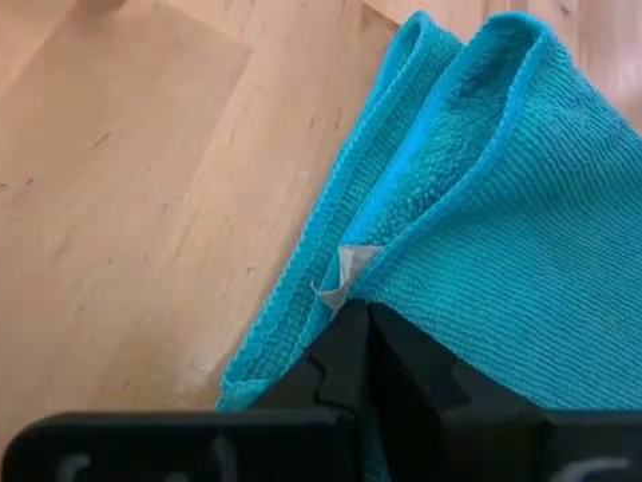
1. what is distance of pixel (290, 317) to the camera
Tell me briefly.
Along the camera's viewing axis, pixel (290, 317) is 4.0 in out.
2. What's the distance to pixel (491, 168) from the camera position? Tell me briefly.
The camera depth at pixel (491, 168) is 4.3 in.
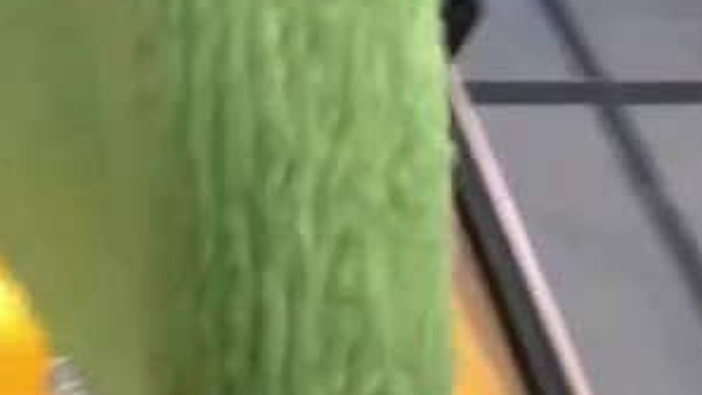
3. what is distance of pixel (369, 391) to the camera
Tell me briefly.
Along the camera's viewing axis, pixel (369, 391) is 2.5 in out.
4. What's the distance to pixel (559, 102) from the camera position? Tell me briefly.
The camera depth at pixel (559, 102) is 76.8 in.
